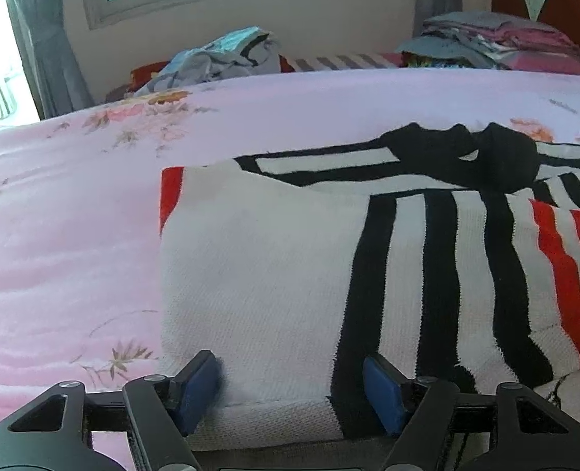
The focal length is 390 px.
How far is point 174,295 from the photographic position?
188mm

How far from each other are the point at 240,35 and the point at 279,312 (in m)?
1.47

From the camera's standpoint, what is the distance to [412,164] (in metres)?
0.29

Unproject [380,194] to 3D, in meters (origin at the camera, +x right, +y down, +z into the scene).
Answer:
(0.063, -0.029, 0.263)

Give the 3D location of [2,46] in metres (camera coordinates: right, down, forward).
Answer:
(-2.576, -1.790, 2.444)

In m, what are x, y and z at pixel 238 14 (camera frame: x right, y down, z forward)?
(-0.239, -1.043, 1.588)

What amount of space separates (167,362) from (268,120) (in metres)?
0.29

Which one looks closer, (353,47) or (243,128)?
(243,128)

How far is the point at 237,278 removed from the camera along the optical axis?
0.644ft

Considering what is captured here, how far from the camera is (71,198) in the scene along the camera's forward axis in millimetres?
296

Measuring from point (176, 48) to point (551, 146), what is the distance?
1.71 m

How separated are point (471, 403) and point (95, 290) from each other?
0.20 metres

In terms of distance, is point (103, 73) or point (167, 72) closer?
point (167, 72)

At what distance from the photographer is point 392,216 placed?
0.23 meters

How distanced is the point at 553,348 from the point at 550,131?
1.079 ft

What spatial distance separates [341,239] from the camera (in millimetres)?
215

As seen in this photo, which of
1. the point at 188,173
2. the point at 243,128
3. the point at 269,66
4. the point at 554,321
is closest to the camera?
the point at 554,321

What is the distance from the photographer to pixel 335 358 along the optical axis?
15.7cm

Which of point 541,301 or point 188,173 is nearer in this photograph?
point 541,301

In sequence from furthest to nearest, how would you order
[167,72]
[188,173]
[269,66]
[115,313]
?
1. [269,66]
2. [167,72]
3. [188,173]
4. [115,313]

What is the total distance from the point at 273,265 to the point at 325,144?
0.17m

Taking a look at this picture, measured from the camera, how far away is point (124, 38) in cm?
153.4

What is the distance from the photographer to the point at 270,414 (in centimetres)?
13.9
